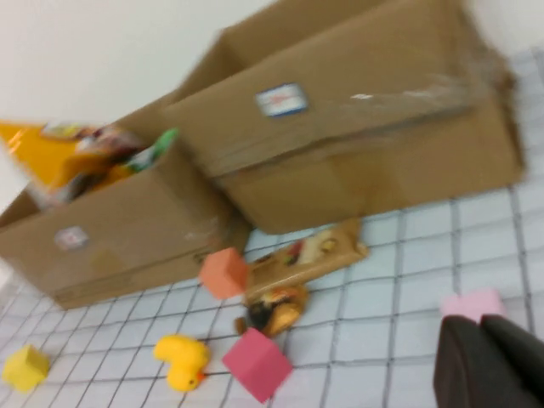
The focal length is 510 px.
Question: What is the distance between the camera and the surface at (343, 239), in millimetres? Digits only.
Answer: 487

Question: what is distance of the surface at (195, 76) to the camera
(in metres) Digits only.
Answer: 0.544

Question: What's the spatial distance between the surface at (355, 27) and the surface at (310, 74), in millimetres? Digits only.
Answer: 52

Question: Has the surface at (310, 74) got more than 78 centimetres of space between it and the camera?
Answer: no

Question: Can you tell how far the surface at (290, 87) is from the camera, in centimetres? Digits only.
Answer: 42.2

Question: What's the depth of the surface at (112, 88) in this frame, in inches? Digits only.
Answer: 28.3

